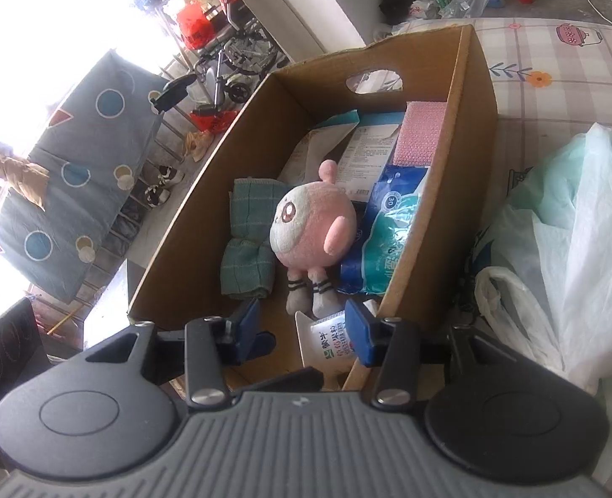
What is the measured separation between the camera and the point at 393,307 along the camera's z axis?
0.521 ft

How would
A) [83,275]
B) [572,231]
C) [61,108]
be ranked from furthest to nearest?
[83,275] → [61,108] → [572,231]

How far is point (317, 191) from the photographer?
11.45 inches

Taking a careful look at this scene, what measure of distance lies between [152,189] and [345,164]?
212.6 centimetres

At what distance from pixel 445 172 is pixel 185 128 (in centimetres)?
244.6

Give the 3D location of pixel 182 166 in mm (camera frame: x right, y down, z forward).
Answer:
(-927, -615, 2190)

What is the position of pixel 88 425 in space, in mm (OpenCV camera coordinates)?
(-40, 34, 42)

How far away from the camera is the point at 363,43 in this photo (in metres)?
1.380

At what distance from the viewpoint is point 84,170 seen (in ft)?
5.890

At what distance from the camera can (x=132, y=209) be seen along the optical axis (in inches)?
84.38

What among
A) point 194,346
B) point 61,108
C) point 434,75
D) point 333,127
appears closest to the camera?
point 194,346

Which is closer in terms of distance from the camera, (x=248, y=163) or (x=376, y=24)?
(x=248, y=163)

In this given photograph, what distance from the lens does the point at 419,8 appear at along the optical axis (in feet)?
4.011

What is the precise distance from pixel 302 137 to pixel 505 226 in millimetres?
360

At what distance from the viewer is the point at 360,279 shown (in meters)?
0.266

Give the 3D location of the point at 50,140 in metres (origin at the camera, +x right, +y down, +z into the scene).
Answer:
(-1.784, -0.728, 1.566)

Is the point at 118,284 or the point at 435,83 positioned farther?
the point at 118,284

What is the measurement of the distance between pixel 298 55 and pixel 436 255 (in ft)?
5.443

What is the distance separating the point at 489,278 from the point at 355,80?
0.326 metres

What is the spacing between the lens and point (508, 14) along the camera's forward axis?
968mm

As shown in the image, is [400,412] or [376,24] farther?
[376,24]

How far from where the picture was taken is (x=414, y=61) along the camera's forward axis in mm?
299

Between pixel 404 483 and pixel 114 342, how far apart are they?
0.254 feet
